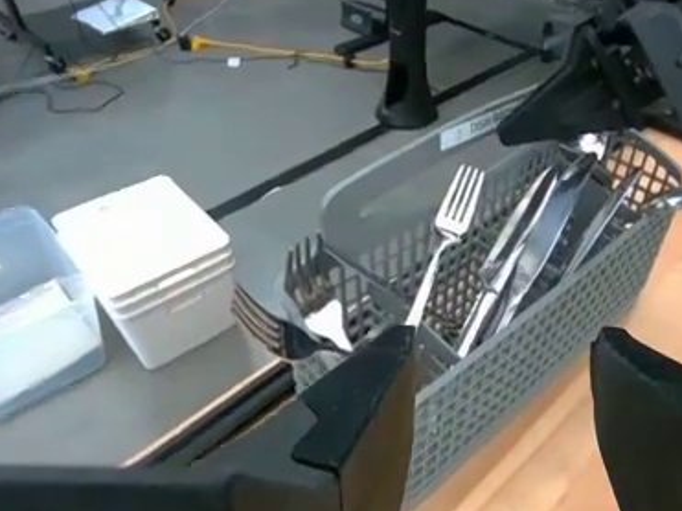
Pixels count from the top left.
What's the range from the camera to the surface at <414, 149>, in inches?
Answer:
13.6 in
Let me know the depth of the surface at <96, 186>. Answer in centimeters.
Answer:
214.7 cm
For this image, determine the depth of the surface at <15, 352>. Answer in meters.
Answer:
1.466 m
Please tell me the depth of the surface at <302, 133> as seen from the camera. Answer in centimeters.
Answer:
236.7 cm
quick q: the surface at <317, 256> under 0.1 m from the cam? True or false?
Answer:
False
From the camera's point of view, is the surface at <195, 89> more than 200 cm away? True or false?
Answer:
True
